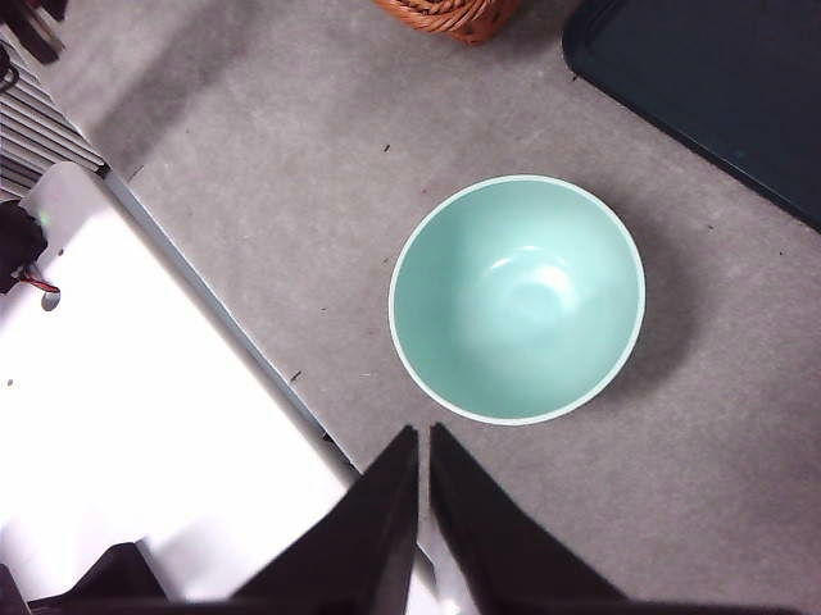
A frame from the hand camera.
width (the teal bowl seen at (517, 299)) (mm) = 118
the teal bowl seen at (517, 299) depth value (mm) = 321
